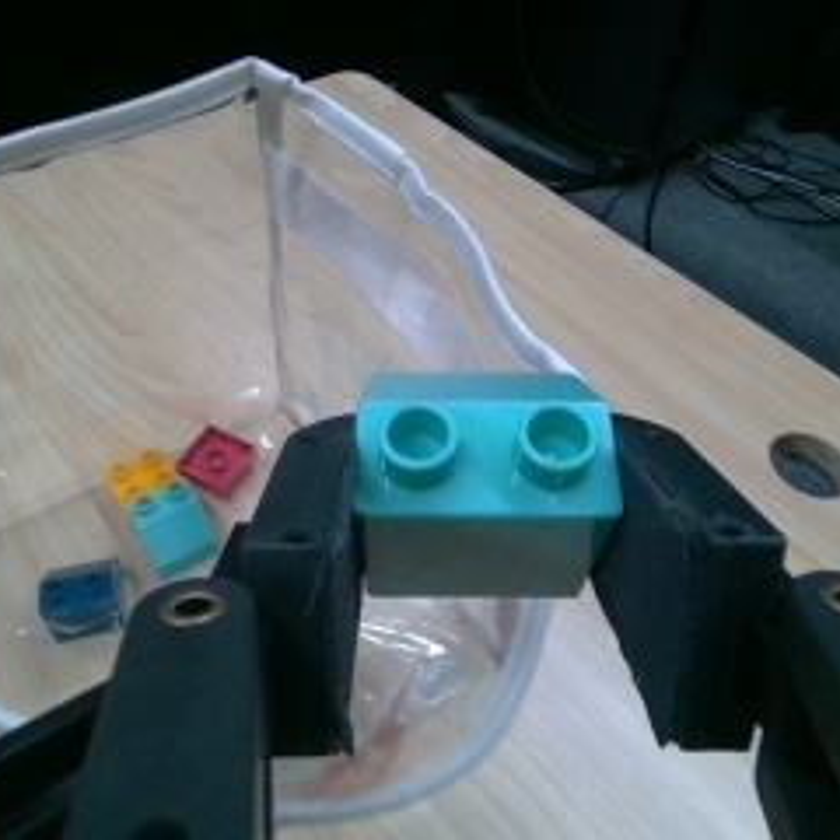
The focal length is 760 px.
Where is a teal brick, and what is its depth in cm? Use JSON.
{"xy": [488, 502], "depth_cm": 8.8}
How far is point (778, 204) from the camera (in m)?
1.874
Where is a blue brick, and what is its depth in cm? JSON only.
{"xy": [82, 607], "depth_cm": 33.1}
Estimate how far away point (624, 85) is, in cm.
168.1
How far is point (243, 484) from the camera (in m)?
0.410
